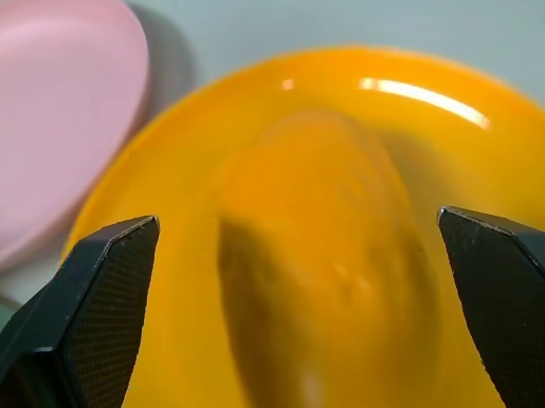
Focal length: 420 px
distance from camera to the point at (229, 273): 11 cm.
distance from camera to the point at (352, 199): 11 cm.
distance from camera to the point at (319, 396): 9 cm.
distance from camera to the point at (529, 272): 7 cm.
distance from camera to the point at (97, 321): 7 cm.
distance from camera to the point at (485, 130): 17 cm.
